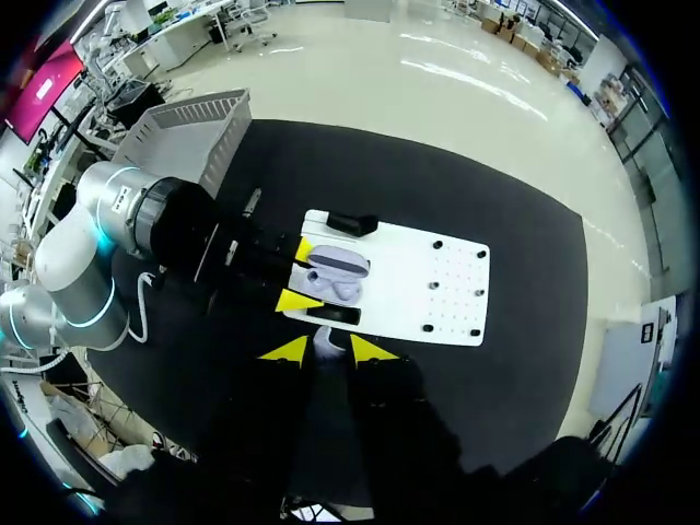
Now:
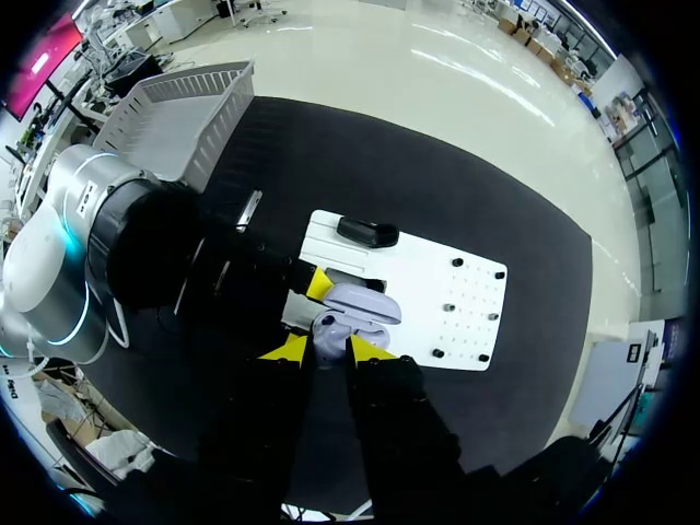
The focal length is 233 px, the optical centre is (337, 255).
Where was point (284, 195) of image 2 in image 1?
[283, 200]
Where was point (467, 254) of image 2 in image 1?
[446, 237]
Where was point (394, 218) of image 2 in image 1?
[378, 211]
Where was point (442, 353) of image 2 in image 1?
[432, 328]
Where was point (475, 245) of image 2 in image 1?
[456, 230]
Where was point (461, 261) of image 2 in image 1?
[441, 244]
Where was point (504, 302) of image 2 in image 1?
[490, 279]
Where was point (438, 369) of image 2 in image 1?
[429, 344]
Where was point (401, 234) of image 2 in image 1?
[380, 223]
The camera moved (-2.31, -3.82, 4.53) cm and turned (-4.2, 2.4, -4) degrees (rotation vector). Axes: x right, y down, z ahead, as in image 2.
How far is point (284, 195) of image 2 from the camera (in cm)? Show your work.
Match in image 1: (283, 200)
Lens distortion: small
With the camera's turn undone = (283, 200) rotated by (4.2, -2.4, 4) degrees = (276, 177)
Shift in y = 177 - 195 = -18 px
Pixels from centre = 177 - 255 = -78 px
Depth = (focal length · move down - pixels from centre · move ahead) / shift = (233 · (-3.82) - (-78) · 4.53) / (-18) = (-890.06 - (-353.34)) / (-18) = -536.72 / (-18) = 29.8 cm
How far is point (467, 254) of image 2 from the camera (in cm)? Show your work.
Match in image 1: (446, 237)
Lens distortion: too large to triangulate
Depth ≈ 28.3 cm
